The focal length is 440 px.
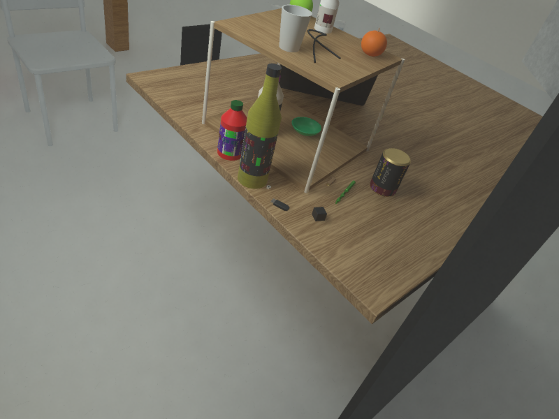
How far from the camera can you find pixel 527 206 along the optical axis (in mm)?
771

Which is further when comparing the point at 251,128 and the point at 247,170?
the point at 247,170

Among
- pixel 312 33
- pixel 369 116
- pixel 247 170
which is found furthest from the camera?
pixel 369 116

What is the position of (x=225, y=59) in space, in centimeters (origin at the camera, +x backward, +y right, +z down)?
(-158.2, -19.7, -54.4)

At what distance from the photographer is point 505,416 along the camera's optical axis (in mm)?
1772

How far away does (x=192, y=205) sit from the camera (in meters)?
2.324

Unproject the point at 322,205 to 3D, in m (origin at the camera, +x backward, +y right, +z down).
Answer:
(-1.078, 0.106, -0.009)

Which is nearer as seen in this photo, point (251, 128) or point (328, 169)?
point (251, 128)

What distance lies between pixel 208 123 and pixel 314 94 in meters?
0.449

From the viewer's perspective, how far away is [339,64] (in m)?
1.014

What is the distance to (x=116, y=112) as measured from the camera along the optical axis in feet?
8.486

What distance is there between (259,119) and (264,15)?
1.255 feet

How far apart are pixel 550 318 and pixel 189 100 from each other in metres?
2.081

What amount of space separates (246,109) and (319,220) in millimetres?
484

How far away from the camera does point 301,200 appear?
1.078 meters

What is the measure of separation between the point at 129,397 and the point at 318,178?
105.9 cm

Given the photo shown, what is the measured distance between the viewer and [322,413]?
5.361 ft

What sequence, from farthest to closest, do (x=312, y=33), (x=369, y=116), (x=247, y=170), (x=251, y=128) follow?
1. (x=369, y=116)
2. (x=312, y=33)
3. (x=247, y=170)
4. (x=251, y=128)

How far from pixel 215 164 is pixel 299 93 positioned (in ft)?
1.699

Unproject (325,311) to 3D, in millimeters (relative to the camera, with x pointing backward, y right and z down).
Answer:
(-1982, 208, 465)

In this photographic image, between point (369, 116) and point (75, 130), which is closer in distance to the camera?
point (369, 116)

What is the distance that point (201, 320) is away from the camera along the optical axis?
1824mm

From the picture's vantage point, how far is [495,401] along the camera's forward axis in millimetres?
1812
